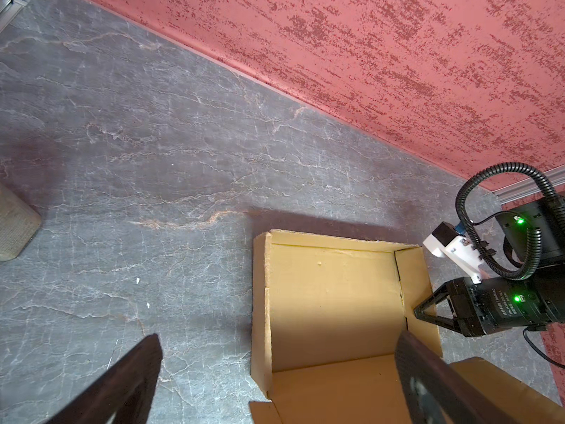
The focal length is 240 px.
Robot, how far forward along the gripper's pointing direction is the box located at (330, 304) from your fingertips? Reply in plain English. Moving straight along its axis, the tool tip reaches the level of the box located at (330, 304) after 0.204 m.
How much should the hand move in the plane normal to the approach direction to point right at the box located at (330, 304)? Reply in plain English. To center the box located at (330, 304) on the tool axis, the gripper moves 0.084 m to the right and 0.195 m down.
